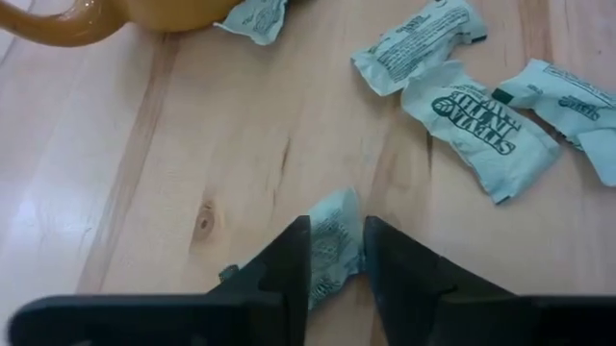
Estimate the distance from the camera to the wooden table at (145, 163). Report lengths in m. Roughly 0.136 m
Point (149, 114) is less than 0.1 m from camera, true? No
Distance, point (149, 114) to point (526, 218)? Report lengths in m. Roughly 0.158 m
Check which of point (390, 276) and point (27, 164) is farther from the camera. Point (27, 164)
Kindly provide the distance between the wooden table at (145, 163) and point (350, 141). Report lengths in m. Roughly 0.089 m
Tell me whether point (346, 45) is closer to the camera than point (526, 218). No
